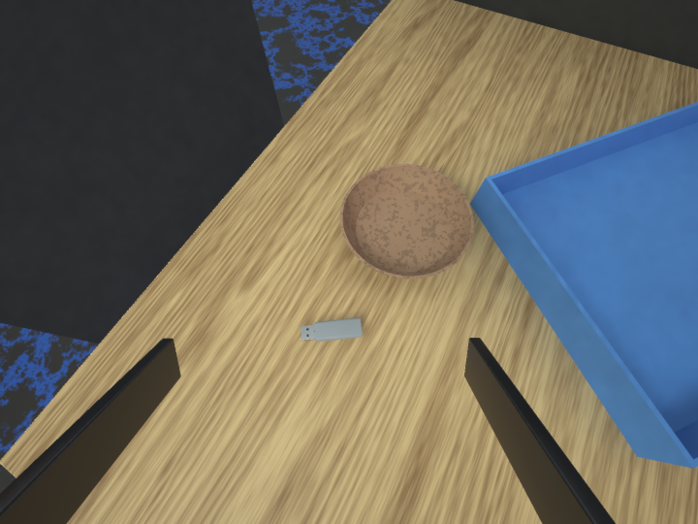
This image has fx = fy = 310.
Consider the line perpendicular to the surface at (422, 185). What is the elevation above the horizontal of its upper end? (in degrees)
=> 33
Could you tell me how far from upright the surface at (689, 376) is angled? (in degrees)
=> 90
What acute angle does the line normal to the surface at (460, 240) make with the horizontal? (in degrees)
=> 28
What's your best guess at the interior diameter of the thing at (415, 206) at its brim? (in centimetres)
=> 11.7
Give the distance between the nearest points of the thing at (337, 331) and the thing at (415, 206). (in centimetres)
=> 4.2
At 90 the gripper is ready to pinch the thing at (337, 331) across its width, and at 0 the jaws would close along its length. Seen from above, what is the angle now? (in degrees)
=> 6
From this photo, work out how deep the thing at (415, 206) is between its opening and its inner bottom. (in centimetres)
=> 2.2
